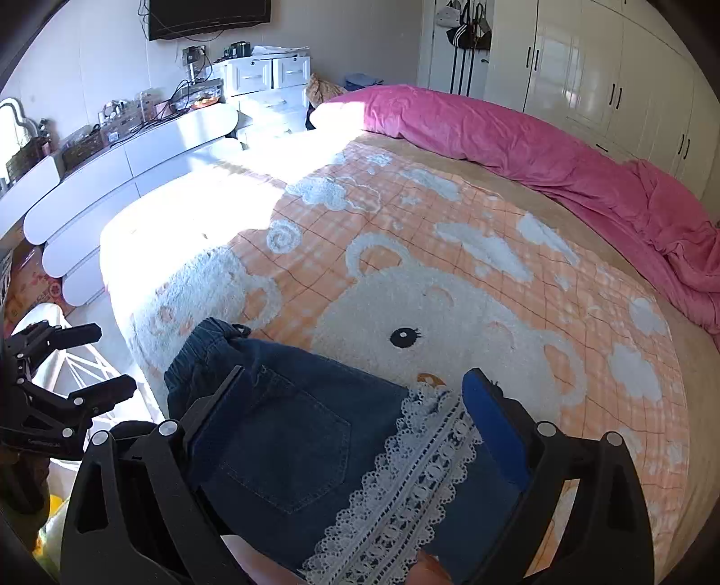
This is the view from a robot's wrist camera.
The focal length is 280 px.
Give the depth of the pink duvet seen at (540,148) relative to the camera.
Estimated at 56.9 cm.
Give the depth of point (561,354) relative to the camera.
Estimated at 27.9 cm.
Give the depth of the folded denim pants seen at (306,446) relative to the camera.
Estimated at 20.5 cm.
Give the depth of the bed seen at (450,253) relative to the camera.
Estimated at 39.8 cm.
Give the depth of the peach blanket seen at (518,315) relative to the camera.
Estimated at 32.2 cm.
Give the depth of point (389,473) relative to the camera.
Estimated at 18.0 cm.
